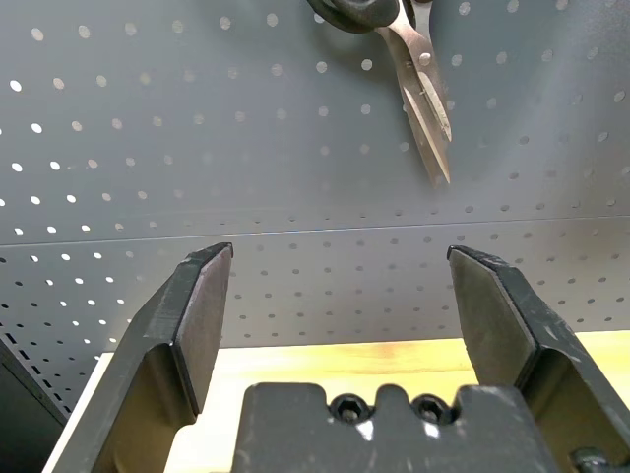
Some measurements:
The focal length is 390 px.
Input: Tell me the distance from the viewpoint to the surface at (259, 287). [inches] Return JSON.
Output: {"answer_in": 11.7}
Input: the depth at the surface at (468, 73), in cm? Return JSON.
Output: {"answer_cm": 20.8}
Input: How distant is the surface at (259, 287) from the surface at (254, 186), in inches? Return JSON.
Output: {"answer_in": 3.4}
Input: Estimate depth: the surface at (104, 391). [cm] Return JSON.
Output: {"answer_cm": 6.9}
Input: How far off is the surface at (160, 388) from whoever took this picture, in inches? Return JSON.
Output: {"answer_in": 3.2}
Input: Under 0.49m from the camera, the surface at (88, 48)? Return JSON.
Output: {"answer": true}
